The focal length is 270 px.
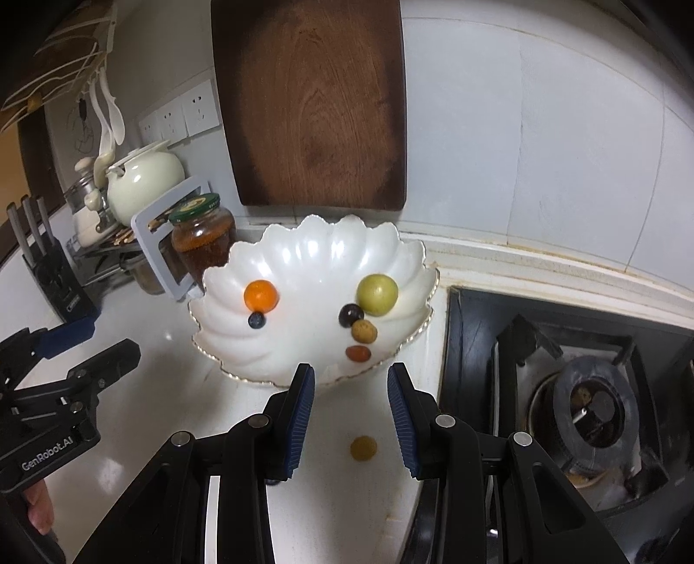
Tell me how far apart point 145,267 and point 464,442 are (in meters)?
0.499

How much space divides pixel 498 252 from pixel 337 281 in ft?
0.776

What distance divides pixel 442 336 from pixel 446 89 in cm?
29.7

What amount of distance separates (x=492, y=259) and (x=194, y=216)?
0.420m

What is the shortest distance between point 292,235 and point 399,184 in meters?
0.175

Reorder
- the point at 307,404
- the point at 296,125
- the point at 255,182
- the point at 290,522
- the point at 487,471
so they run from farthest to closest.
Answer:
the point at 255,182 > the point at 296,125 > the point at 290,522 > the point at 307,404 > the point at 487,471

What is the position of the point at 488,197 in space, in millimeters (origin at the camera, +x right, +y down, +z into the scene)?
(185, -135, 308)

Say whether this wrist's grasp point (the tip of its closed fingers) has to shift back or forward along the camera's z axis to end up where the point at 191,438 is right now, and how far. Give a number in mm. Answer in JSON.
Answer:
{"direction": "back", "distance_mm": 65}

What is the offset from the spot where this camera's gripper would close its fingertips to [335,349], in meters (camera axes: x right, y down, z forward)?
(-0.018, 0.018, 0.156)

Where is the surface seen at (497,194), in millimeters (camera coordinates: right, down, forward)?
(196, -139, 300)

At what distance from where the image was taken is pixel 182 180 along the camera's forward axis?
1.233 feet

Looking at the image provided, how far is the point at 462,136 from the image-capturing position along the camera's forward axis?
0.872 feet

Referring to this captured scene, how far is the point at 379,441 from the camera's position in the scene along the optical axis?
0.213 meters

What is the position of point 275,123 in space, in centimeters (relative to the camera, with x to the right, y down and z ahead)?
(-10.0, -23.4, 29.4)

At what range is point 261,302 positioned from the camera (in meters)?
0.320

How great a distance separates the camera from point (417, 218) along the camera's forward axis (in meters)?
0.367

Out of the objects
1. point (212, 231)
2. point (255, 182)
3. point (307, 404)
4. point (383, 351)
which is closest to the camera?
point (307, 404)

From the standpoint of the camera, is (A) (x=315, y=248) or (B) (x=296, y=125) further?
(A) (x=315, y=248)

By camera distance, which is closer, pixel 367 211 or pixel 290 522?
pixel 290 522

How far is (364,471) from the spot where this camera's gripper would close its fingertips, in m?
0.128

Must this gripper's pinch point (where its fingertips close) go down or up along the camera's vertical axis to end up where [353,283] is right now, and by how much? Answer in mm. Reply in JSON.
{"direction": "up", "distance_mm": 56}

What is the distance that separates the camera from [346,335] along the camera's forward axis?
29.9cm

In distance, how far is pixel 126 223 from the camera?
330mm

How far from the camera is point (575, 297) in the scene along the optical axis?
309mm

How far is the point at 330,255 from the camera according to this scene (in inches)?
15.57

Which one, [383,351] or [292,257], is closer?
[383,351]

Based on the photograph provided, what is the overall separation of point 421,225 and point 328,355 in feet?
0.753
